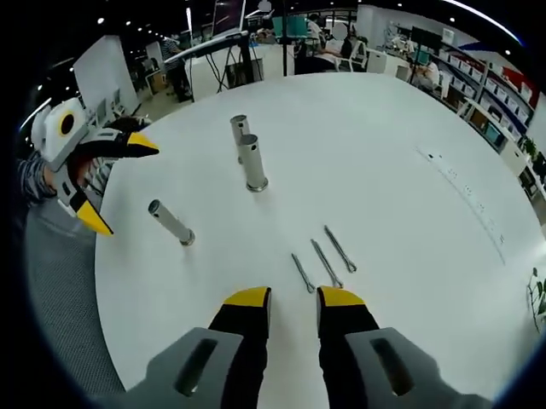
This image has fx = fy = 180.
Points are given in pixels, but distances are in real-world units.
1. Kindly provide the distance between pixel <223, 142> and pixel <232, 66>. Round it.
Roughly 210 centimeters.
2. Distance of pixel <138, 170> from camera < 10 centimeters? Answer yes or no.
No.
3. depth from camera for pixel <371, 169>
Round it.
Roughly 22 centimeters.
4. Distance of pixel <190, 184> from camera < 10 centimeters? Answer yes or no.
No.
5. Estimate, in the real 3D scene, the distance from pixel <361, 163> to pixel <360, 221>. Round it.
Roughly 9 centimeters.
